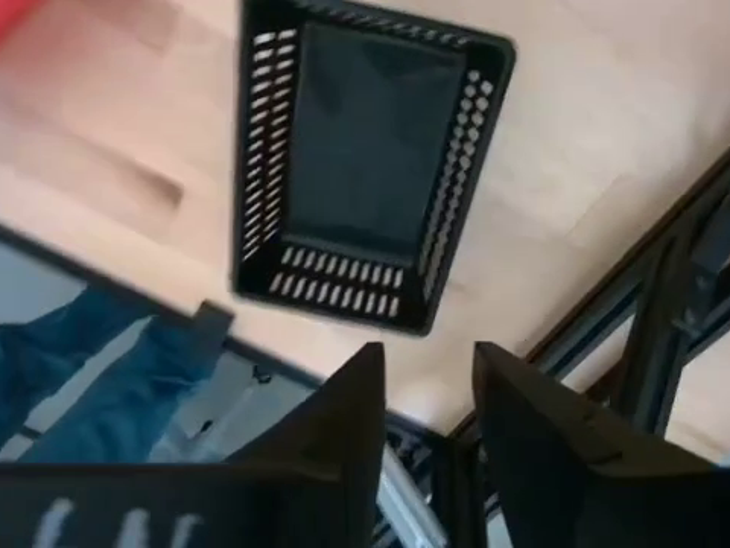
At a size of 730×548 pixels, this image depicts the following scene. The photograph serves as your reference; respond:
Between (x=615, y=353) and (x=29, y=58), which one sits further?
(x=615, y=353)

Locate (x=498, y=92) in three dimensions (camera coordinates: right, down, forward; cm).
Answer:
(5.6, -7.6, 20.5)

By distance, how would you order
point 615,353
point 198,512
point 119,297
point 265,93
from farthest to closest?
point 119,297, point 615,353, point 265,93, point 198,512

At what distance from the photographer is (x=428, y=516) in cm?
33.2

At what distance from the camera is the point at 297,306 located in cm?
27.6

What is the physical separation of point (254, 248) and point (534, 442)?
0.708ft

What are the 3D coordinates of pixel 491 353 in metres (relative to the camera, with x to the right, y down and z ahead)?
(0.025, 0.016, 0.097)

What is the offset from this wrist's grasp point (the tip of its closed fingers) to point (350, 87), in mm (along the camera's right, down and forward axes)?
(-21, -114, 142)

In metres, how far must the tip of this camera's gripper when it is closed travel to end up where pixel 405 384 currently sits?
0.270

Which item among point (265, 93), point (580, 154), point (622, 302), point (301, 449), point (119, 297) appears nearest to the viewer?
point (301, 449)

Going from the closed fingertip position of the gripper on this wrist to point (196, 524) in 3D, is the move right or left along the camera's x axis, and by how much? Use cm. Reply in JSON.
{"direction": "left", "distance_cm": 2.6}

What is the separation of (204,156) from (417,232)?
0.133 meters

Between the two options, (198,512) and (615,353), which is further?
(615,353)

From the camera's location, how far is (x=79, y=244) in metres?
0.341

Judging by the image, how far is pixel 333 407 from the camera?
7.3cm

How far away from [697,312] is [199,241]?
290mm

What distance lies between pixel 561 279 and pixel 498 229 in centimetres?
5.4

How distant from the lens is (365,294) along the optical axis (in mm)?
288

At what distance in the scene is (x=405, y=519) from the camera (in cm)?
33.4

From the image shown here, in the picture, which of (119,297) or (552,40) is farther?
(119,297)

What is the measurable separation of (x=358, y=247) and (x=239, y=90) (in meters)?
0.122

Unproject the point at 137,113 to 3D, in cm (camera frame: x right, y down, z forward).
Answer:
(-12.9, -9.1, 28.4)

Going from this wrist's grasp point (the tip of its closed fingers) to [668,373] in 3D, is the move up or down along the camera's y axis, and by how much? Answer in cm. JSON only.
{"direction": "down", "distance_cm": 3.0}

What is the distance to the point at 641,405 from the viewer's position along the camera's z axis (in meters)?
0.239

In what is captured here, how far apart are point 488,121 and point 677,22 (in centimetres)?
10.5

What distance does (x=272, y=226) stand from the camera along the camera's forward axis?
280 millimetres

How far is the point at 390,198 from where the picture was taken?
11.20 inches
